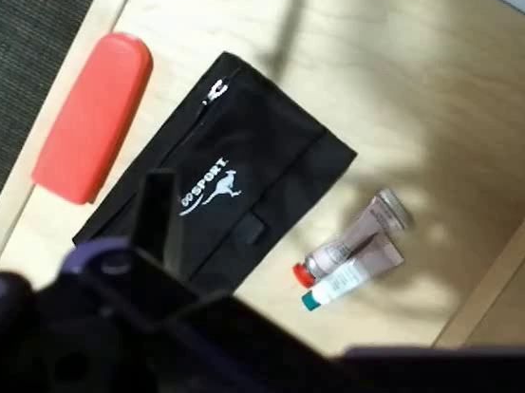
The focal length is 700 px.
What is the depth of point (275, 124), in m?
0.423
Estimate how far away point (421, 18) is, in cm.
40.5
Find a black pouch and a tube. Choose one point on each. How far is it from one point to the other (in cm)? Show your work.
Black pouch: pixel (256, 159), depth ~ 43.0 cm
Tube: pixel (378, 258), depth ~ 44.1 cm
Difference in the image plane ~ 10.0 cm
Depth difference = 44.1 - 43.0 = 1.1 cm
Distance = sqrt(difference in the image plane**2 + depth difference**2) = sqrt(10.0**2 + 1.1**2) = 10.1 cm
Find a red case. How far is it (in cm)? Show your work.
Pixel: (91, 122)
Edge pixels: (58, 193), (136, 37)
Apparent size = sqrt((136 - 58)**2 + (193 - 37)**2) = 174 px
Actual size ~ 11.4 cm
Distance = focal length * actual size / apparent size = 700 * 11.4 / 174 = 45.9 cm
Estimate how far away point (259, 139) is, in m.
0.426
